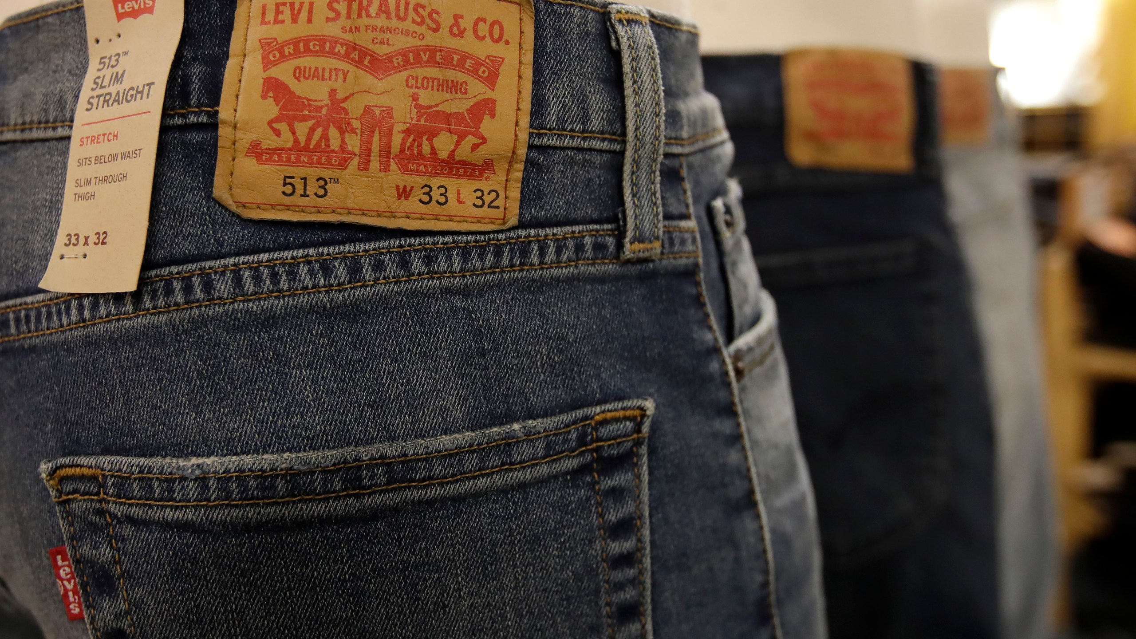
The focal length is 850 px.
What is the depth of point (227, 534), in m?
0.22
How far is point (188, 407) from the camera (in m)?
0.22
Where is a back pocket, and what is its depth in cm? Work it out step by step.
Position in the image: (372, 537)
Opposite edges: (68, 546), (645, 523)
Span in the image = √((645 - 68)² + (546 - 523)²) = 577 px
Actual span ≈ 15.5 cm
Distance = focal length × actual span / span in the image = 850 × 15.5 / 577 = 22.8 cm
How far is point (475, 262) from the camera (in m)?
0.23
